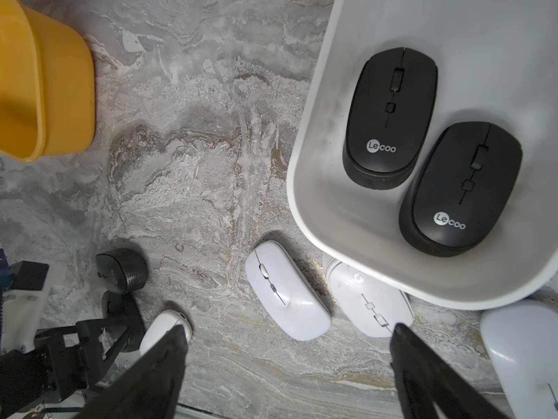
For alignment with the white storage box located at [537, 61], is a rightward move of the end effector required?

yes

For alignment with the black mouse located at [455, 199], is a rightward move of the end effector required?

yes

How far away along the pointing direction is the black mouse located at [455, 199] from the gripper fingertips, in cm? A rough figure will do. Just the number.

9

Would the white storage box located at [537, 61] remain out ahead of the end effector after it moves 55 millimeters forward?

yes

